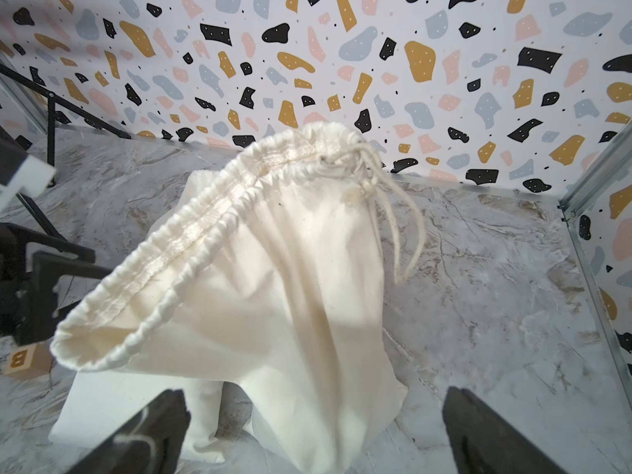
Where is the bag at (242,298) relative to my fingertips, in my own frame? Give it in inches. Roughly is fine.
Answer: left: 2 in, then up: 0 in, then forward: 2 in
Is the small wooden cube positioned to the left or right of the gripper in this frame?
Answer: left
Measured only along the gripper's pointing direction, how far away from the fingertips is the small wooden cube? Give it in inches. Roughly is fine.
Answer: about 7 in
